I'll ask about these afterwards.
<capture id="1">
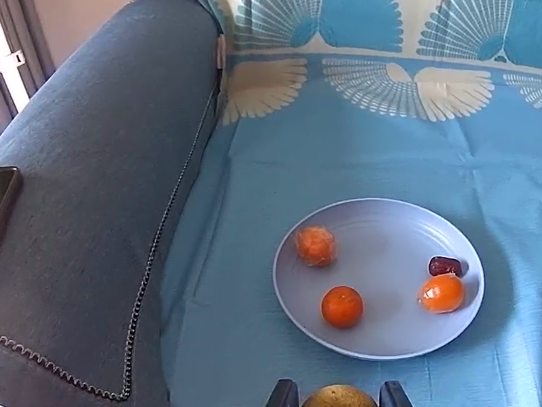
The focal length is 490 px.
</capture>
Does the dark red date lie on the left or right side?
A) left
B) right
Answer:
B) right
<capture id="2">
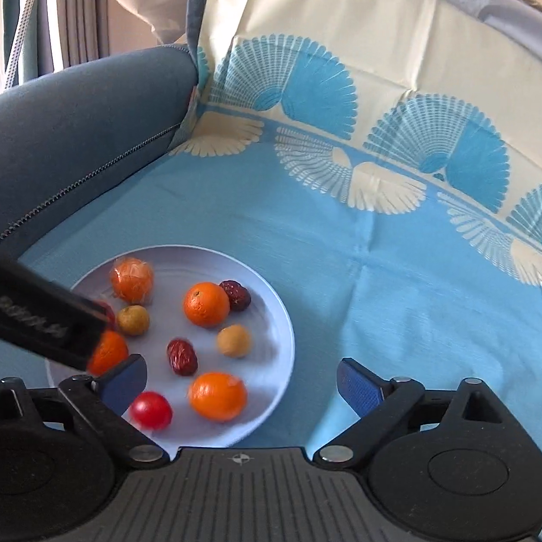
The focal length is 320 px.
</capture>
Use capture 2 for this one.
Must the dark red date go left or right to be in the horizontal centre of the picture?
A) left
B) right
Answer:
B) right
